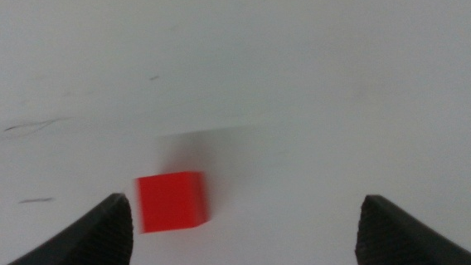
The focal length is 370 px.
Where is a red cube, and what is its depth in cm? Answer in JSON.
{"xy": [173, 210], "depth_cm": 32.5}
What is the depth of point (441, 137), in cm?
34.1
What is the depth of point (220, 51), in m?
0.40
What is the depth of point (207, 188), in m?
0.38
